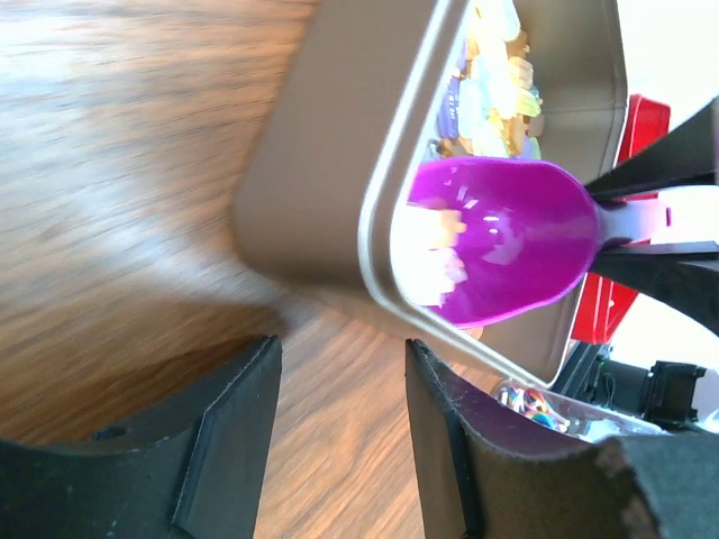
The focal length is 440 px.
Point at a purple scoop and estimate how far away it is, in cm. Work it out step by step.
Position in the image: (530, 241)
Edges: (495, 159), (525, 310)
Apparent size = √((525 − 495)² + (310 − 159)²) = 154 px
Real size ≈ 6.1 cm
Distance from the camera = focal length × real size / apparent size = 440 × 6.1 / 154 = 17.4 cm
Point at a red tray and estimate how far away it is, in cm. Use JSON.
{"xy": [604, 302], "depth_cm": 30.8}
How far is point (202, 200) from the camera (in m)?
0.12
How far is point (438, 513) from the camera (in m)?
0.09
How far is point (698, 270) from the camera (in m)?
0.14
